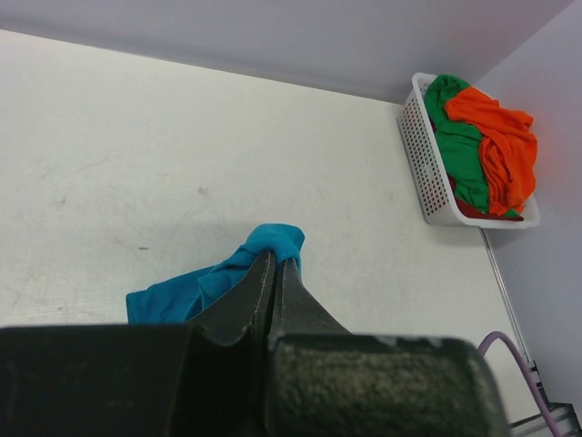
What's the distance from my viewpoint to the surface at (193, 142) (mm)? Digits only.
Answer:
600
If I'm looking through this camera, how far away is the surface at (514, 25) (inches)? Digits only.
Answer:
28.4
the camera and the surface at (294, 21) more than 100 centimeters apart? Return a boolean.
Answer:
false
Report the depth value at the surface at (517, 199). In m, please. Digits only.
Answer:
0.694
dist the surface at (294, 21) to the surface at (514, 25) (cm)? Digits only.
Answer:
46.4
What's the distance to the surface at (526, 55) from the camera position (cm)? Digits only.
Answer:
77.8
